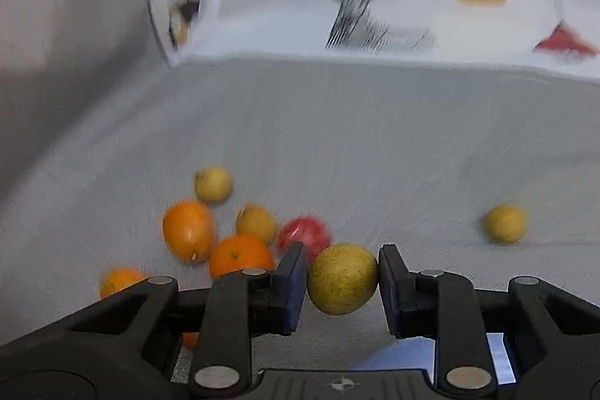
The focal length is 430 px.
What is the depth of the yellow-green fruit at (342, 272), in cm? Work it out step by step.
Real size ≈ 2.3 cm
Edges: (342, 243), (342, 314)
Apparent size = 314 − 243 = 71 px
Depth = focal length × real size / apparent size = 430 × 2.3 / 71 = 13.9 cm
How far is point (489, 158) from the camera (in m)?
0.321
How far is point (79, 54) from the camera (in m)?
0.322
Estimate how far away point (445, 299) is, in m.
0.086
